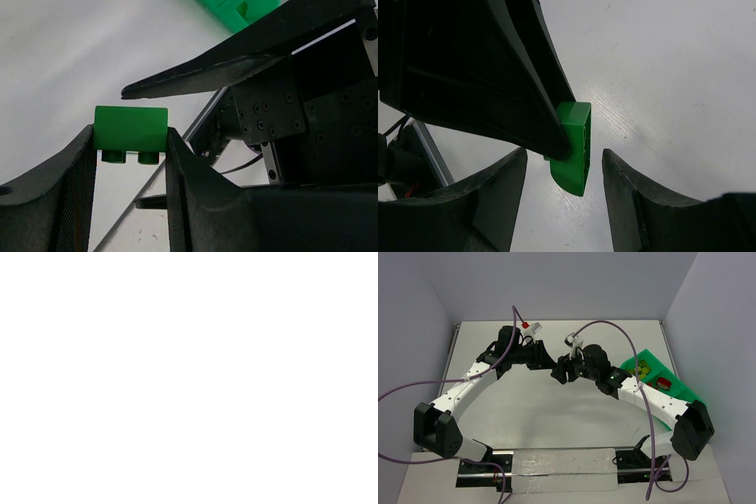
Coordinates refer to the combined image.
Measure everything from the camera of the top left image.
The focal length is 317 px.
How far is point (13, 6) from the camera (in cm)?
33.0
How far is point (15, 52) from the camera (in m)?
0.33
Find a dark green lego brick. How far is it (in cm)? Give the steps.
Location: (130, 130)
Edges: (94, 133), (167, 136)
Span in pixels = √((167 - 94)² + (136 - 133)²) = 73 px
Real span ≈ 3.0 cm
Distance from the camera = focal length · real span / span in pixels = 317 · 3.0 / 73 = 13.0 cm
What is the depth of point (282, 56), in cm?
15.5
